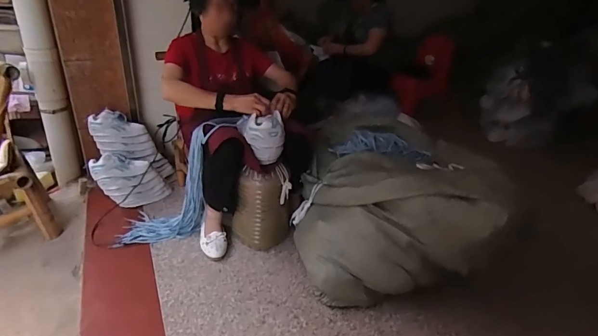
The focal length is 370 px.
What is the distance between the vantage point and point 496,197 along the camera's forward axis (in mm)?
1030

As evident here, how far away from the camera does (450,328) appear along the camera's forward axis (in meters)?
1.134

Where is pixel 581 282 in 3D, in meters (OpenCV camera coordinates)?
(1.065, 0.431, 1.407)

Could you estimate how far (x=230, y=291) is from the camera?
119.4 cm

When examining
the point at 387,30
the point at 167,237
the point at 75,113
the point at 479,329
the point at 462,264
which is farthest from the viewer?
the point at 387,30

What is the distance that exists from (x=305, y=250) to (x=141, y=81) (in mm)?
1014

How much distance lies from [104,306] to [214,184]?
496 mm

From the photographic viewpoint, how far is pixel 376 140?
4.443 ft

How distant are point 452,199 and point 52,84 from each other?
154.3 cm

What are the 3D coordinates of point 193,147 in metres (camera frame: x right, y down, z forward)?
(-0.373, -0.072, 1.322)

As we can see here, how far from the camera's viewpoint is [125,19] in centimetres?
144.1

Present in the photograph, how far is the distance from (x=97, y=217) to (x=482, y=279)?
1397 millimetres

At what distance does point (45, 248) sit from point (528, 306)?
5.313 ft

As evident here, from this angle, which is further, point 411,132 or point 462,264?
point 411,132

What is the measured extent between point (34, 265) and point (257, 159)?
84.3 cm

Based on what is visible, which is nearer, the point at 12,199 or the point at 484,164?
the point at 484,164

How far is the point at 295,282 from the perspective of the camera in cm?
123.9

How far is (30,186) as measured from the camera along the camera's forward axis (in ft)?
4.172

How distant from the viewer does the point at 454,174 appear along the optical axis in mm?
1080

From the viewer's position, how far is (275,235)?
139.1cm

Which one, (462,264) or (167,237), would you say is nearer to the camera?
(462,264)

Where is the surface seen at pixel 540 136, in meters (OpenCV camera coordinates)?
(1.436, -0.184, 2.215)

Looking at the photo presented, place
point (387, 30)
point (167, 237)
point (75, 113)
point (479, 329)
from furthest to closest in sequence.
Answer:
1. point (387, 30)
2. point (75, 113)
3. point (167, 237)
4. point (479, 329)
